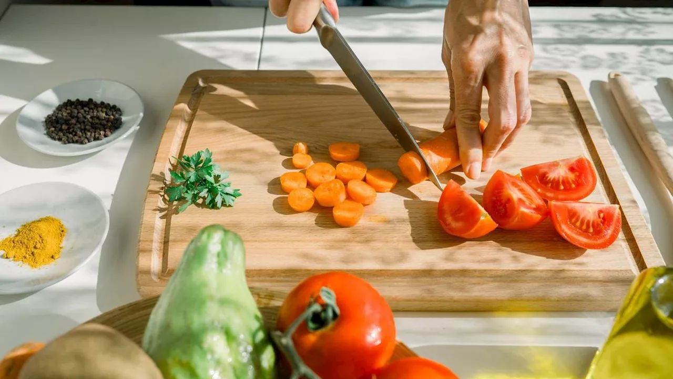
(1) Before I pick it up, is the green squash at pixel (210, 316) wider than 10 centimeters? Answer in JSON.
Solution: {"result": false}
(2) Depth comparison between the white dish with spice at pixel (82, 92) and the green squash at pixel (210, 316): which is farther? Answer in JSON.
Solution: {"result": "white dish with spice"}
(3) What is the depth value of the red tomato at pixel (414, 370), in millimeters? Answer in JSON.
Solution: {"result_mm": 409}
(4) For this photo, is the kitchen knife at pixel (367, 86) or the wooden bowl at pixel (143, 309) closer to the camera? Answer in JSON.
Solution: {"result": "wooden bowl"}
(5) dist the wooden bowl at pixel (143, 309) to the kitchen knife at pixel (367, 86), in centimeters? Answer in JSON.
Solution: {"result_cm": 33.3}
